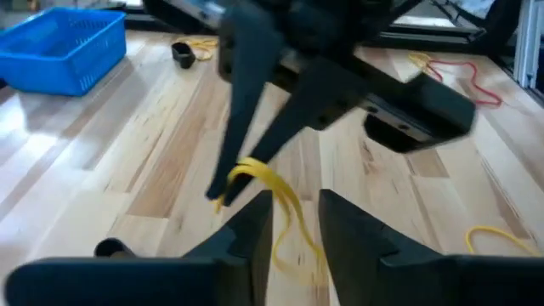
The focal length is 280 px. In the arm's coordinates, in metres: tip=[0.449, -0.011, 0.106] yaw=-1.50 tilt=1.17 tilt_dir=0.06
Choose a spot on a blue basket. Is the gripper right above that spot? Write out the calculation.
Blue basket: at (49, 69)
Going straight down, the gripper lands: below the picture
Offset right in the picture ≈ -0.266 m
Offset up in the picture ≈ 0.227 m
Picture right, in the arm's axes = (cos(yaw), sin(yaw)) = (cos(-1.50), sin(-1.50)) = (0.071, -0.997)
Picture up, in the arm's axes = (-sin(yaw), cos(yaw)) = (0.997, 0.071)
Move = offset right × picture right + offset up × picture up = -0.266 × (0.071, -0.997) + 0.227 × (0.997, 0.071) = (0.207, 0.281) m
Target = tip + move = (0.449, -0.011) + (0.207, 0.281) = (0.656, 0.270) m
Distance to move = √(0.207² + 0.281²) = 0.349 m
Lined up (within 0.02 m)? 0.349 ≥ 0.02, so no
